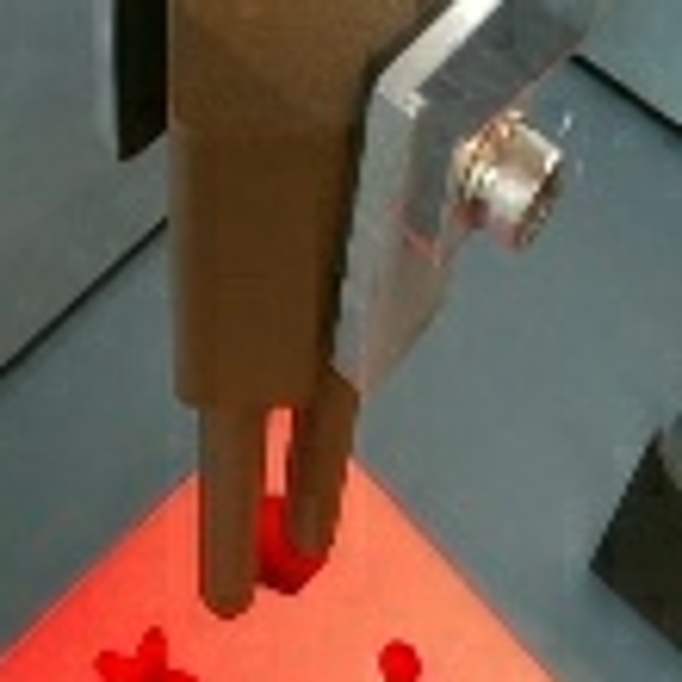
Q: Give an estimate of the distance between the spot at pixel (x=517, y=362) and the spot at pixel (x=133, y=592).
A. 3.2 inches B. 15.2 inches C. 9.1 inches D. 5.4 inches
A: C. 9.1 inches
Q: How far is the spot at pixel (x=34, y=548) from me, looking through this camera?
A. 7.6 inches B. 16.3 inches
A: B. 16.3 inches
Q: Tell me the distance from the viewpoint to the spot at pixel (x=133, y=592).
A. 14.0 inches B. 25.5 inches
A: A. 14.0 inches
